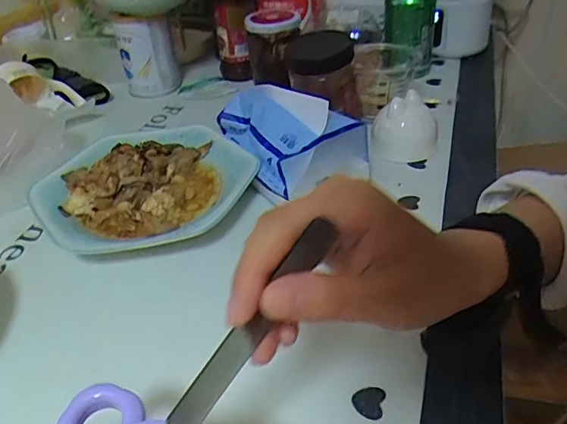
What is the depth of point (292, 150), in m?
0.442
